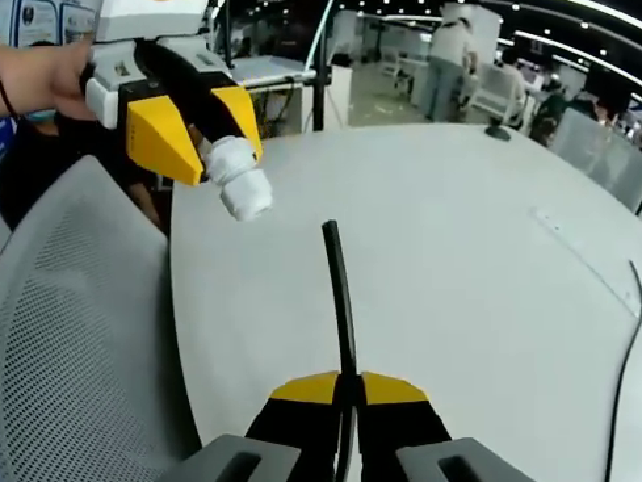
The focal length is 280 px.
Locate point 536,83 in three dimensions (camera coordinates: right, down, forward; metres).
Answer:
(2.709, -2.032, 2.304)

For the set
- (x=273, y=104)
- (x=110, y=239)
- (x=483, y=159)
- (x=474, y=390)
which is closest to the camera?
(x=474, y=390)

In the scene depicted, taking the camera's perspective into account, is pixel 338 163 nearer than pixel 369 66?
Yes

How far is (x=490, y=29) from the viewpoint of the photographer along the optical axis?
3.18 m

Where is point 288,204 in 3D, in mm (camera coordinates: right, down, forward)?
(-48, -54, 404)

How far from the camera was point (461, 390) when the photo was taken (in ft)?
0.64

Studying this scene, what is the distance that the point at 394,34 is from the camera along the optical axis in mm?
4079

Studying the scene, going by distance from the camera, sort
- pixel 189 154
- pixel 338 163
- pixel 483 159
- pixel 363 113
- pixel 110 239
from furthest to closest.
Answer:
1. pixel 363 113
2. pixel 483 159
3. pixel 338 163
4. pixel 110 239
5. pixel 189 154

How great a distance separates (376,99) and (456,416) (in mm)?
4470

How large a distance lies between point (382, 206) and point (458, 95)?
359.8 centimetres

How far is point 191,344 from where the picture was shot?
230 mm

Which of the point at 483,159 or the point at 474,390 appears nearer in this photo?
the point at 474,390

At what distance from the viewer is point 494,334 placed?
236 mm

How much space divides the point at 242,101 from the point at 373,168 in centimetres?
40.5

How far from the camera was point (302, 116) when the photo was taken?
197.5 cm

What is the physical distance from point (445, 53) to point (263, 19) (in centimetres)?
326.9

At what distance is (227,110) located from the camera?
11.4 centimetres

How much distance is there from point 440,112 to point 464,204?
136.95 inches

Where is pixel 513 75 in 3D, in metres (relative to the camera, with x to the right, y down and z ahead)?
(1.941, -1.707, 1.945)

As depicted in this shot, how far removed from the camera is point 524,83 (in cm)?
205.8

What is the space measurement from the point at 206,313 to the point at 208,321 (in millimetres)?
10

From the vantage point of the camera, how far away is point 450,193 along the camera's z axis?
0.44m

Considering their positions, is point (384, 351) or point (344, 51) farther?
point (344, 51)
